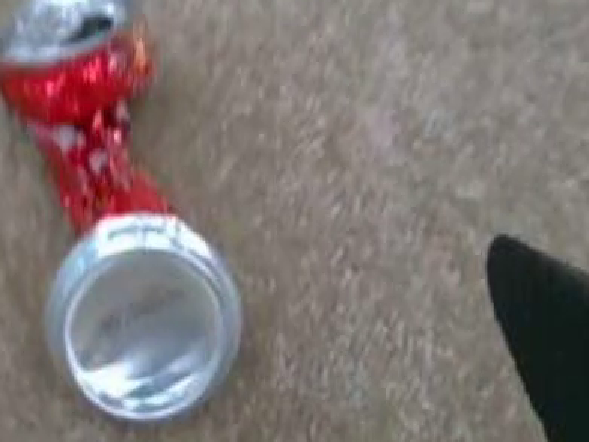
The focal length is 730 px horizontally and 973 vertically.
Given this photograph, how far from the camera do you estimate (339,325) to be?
0.815 feet

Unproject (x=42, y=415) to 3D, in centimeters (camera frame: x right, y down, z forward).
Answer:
(-8.0, 4.7, 22.1)

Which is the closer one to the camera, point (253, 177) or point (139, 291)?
point (139, 291)

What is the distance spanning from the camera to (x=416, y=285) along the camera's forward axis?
0.847ft

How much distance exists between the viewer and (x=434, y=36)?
300mm

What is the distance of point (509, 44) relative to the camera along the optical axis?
0.30 meters

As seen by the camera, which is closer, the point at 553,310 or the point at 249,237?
the point at 553,310

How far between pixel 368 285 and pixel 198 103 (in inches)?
3.13

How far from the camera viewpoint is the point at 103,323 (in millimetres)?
210

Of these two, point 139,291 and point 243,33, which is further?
point 243,33

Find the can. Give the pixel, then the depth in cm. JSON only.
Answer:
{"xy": [74, 85], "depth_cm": 23.6}

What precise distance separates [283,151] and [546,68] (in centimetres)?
10.3

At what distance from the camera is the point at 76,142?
0.23 metres

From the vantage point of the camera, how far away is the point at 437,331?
9.97 inches

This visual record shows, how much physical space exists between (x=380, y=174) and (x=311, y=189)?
0.03 meters

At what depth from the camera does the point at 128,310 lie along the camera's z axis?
0.21 m

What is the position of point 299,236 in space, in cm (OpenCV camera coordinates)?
(0.0, 0.4, 25.9)

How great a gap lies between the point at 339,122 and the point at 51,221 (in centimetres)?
10.8
